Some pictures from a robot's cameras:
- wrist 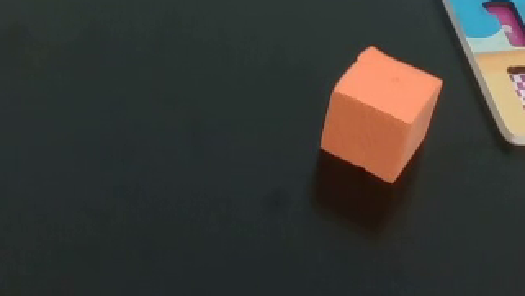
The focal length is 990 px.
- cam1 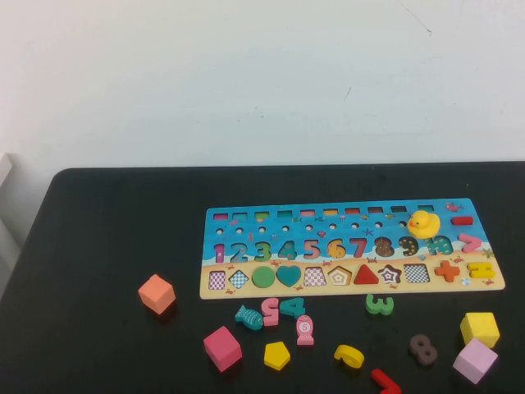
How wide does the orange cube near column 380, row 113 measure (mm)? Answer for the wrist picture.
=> ~41 mm
